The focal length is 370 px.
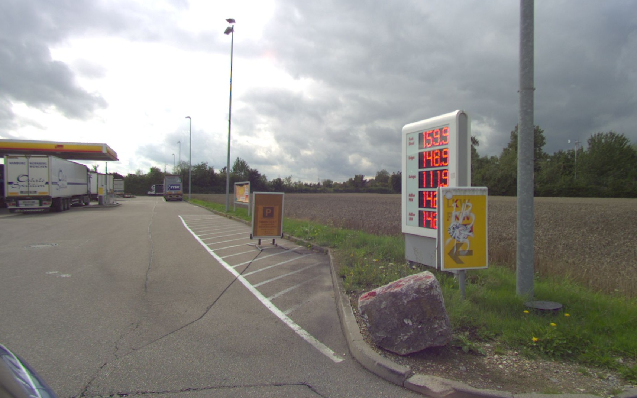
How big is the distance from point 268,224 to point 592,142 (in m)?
62.8

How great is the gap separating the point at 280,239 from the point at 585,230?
24.9 ft

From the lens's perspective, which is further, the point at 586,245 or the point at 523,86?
the point at 586,245

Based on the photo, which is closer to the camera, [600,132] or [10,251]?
[10,251]

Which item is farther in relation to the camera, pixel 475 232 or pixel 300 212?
pixel 300 212

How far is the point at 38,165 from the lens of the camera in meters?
25.4

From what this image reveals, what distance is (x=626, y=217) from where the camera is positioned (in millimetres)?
12010

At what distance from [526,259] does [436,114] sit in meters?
3.34

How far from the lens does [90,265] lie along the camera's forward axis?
7641mm

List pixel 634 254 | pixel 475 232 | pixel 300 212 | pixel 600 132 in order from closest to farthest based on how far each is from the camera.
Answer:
pixel 475 232, pixel 634 254, pixel 300 212, pixel 600 132

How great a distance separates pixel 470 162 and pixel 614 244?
4542 millimetres

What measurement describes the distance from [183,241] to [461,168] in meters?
8.69

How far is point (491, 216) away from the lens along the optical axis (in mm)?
4541

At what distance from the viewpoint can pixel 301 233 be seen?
39.5ft

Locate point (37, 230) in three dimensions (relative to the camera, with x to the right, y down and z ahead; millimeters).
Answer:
(-11045, 1197, 14651)

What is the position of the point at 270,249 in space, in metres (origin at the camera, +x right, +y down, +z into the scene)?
(-1.27, 1.30, 9.82)

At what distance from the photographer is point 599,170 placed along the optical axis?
5341 centimetres

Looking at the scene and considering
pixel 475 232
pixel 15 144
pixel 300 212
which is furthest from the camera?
pixel 15 144

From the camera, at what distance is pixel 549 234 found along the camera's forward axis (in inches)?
336

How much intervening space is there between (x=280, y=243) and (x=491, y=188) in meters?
7.59

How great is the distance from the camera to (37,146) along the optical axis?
106ft

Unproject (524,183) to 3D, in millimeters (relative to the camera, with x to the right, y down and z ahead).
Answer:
(2546, -189, 4572)

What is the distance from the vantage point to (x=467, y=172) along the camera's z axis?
566 cm
